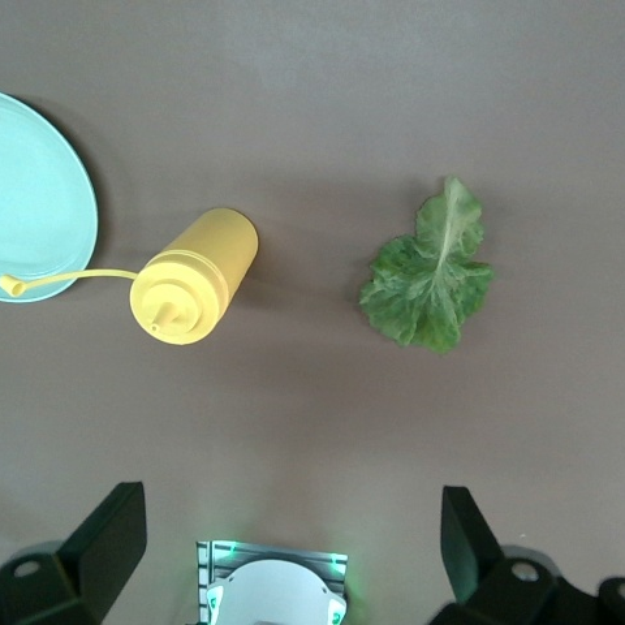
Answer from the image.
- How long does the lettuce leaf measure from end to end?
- 6.1 inches
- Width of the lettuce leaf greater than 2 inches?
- yes
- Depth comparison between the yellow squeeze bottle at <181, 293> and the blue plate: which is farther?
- the blue plate
